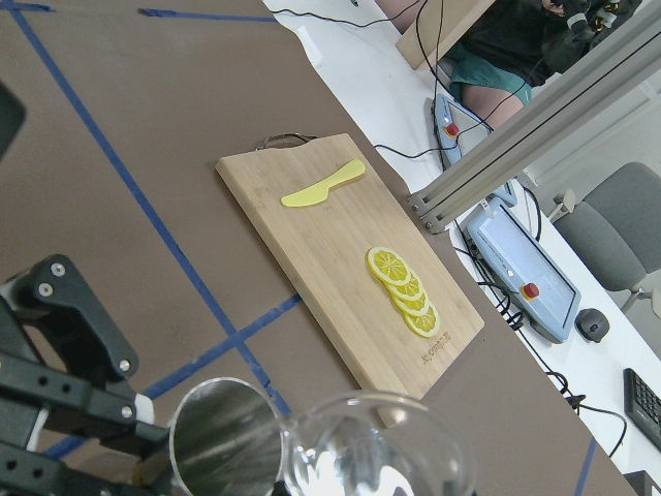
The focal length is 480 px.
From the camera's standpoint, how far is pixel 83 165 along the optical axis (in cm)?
43.0

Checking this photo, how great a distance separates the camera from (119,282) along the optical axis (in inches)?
15.52

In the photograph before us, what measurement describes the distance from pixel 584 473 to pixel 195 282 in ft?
1.85

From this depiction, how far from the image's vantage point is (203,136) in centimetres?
54.0

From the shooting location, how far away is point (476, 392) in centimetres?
58.7

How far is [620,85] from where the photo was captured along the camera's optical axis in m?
0.52

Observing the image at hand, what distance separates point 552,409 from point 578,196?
2.00m

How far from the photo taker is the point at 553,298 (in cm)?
100.6

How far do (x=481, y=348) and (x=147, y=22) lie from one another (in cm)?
59.5

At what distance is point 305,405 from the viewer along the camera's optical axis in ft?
1.43

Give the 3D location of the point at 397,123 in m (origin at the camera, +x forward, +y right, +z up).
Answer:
(1.071, 0.147, 0.276)

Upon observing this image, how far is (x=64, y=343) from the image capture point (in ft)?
0.70

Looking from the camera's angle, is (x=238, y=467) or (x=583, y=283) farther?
(x=583, y=283)

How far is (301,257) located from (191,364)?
16.3 centimetres

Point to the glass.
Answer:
(362, 461)

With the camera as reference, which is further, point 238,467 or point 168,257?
point 168,257

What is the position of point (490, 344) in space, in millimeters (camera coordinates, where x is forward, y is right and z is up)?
(654, 217, -135)

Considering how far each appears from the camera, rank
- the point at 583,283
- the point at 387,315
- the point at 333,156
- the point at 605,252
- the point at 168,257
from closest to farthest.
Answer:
the point at 168,257 → the point at 387,315 → the point at 333,156 → the point at 583,283 → the point at 605,252
